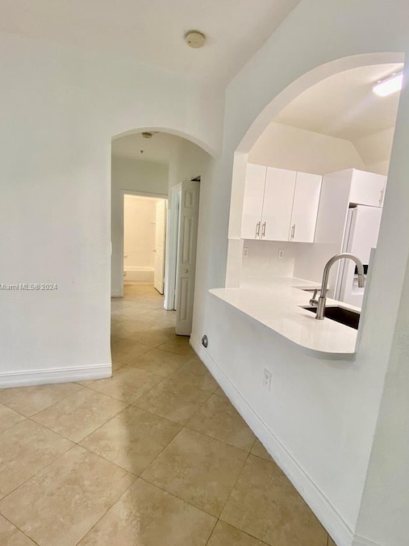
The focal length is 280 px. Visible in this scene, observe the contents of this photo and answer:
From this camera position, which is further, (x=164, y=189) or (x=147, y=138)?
(x=164, y=189)

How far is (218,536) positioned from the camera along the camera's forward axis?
4.18ft

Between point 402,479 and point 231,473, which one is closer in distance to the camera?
point 402,479

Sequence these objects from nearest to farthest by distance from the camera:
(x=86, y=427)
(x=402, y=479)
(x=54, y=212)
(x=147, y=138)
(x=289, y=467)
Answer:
(x=402, y=479) → (x=289, y=467) → (x=86, y=427) → (x=54, y=212) → (x=147, y=138)

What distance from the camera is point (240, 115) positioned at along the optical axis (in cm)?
241

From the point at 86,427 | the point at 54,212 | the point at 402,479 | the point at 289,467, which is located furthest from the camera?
the point at 54,212

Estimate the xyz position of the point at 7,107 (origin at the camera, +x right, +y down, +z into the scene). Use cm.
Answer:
(-153, -127, 225)

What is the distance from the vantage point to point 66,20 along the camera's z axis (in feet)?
6.63

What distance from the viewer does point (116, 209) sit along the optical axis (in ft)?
19.3

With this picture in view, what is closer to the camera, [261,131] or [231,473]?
[231,473]

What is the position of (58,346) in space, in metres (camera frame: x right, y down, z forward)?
(-1.37, 0.70, 2.58)

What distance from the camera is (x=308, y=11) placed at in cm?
163

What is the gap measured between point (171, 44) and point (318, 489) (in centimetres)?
311

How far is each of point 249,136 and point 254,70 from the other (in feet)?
1.50

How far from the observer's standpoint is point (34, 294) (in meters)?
2.45

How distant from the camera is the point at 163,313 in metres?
5.11

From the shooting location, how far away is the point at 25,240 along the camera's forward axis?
2.39 metres

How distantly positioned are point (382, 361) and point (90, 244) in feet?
7.79

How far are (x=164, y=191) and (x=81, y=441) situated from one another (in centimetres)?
515

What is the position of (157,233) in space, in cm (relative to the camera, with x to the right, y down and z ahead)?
(-115, -96, 692)

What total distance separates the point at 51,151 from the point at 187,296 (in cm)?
235

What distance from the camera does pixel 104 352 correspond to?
2.73 m

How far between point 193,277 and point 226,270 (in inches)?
56.7
